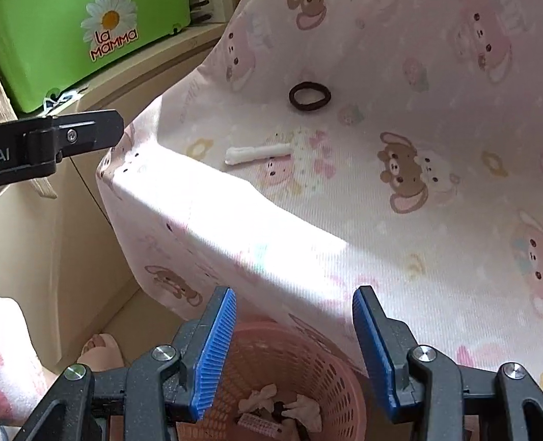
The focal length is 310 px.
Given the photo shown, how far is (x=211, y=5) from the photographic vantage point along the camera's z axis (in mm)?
545

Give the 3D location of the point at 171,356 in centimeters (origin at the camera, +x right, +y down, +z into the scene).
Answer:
(-2.8, 3.7, 7.7)

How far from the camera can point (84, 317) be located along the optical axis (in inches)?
21.73

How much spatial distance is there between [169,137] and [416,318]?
0.268 meters

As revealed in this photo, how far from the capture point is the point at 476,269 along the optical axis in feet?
0.527

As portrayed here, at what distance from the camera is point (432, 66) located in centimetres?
22.9

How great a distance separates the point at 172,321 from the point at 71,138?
581 millimetres

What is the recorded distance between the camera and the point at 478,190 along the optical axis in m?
0.204

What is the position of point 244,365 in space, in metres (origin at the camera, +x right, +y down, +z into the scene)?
(-0.043, 0.218, 0.434)

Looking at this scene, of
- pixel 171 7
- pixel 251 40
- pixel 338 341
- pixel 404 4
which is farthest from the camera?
pixel 171 7

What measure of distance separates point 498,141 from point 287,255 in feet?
0.732

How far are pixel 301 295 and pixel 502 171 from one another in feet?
0.672

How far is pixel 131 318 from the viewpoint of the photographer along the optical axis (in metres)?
0.632

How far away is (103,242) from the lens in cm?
53.9

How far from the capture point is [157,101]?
0.287 m

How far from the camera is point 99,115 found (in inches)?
5.01

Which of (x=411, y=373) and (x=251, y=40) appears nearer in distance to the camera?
(x=411, y=373)

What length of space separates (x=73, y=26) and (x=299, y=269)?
0.504 meters

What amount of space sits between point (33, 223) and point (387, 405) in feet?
1.738

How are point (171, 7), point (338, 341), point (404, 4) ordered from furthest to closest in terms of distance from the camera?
point (171, 7), point (404, 4), point (338, 341)

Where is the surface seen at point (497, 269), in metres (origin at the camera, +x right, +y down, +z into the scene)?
(0.141, 0.032, 0.157)

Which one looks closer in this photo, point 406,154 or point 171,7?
point 406,154

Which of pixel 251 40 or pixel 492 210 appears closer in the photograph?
pixel 492 210
